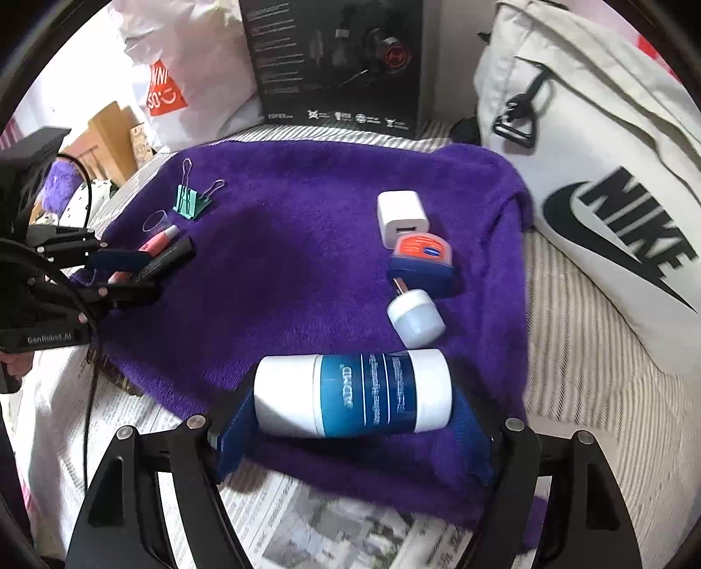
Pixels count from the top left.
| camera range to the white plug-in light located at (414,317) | 0.122 meters |
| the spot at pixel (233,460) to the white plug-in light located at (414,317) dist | 0.094 meters |
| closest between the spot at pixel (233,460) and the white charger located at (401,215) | The spot at pixel (233,460) |
